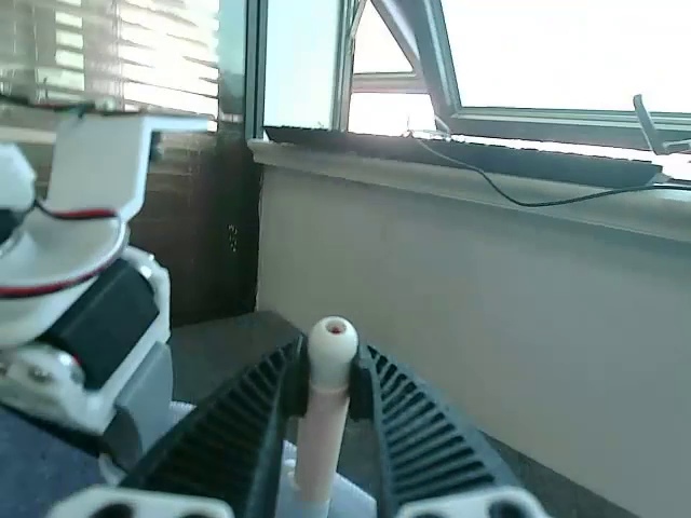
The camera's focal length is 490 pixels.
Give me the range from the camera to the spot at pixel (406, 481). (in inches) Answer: 3.2 inches, roughly.
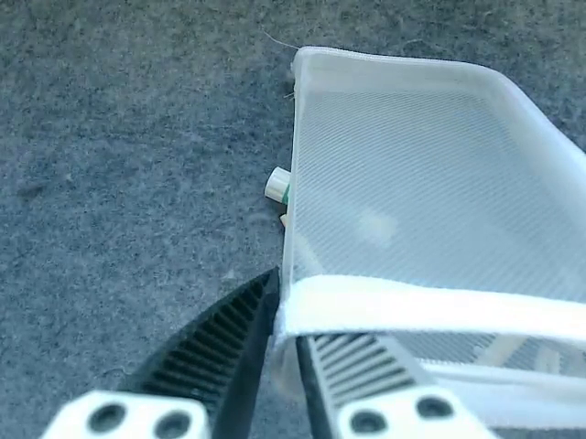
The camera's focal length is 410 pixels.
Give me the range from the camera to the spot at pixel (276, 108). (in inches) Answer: 11.0 inches, roughly.
